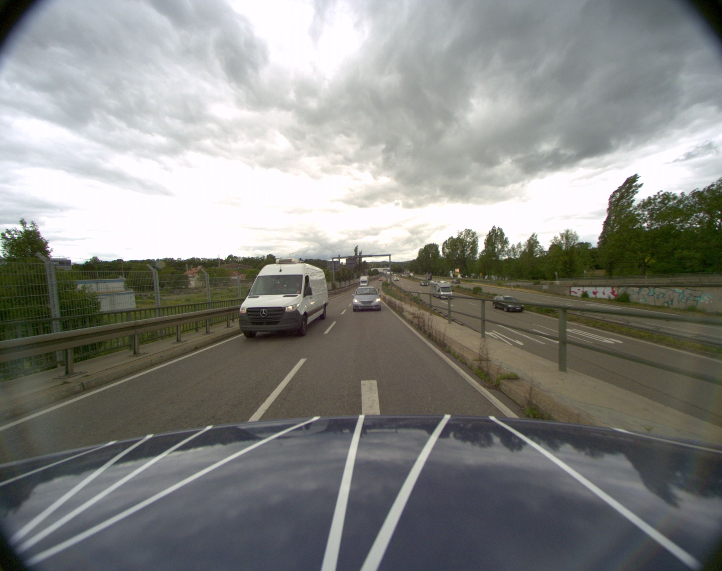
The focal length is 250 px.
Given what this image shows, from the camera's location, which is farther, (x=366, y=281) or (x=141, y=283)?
(x=366, y=281)

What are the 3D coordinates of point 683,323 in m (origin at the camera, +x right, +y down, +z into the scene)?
(27.40, 2.99, 21.60)

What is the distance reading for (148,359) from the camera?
5993 mm

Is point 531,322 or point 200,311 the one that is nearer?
point 200,311

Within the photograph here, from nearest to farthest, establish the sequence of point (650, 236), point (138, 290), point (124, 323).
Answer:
1. point (124, 323)
2. point (138, 290)
3. point (650, 236)

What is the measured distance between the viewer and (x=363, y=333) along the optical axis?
29.6ft

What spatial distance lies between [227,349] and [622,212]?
224 feet

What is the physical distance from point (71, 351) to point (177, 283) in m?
4.24

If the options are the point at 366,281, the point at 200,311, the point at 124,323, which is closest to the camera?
the point at 124,323

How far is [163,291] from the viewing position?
7820mm

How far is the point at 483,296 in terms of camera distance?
41598 mm

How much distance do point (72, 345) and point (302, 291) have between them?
5284mm

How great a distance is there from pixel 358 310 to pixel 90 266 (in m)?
11.7

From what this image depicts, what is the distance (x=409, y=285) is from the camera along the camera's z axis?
7338 cm

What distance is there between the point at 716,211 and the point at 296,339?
47.2 m

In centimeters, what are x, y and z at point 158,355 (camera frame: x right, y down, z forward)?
(-517, 168, 640)

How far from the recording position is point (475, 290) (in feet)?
150

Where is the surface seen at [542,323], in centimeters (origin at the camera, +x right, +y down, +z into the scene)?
(1614, 315, 2270)

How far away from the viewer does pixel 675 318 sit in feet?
78.2

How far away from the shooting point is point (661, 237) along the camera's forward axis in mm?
33931

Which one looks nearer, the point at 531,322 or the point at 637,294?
the point at 531,322

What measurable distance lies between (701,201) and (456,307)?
35496mm

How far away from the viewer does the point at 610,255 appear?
4418 cm
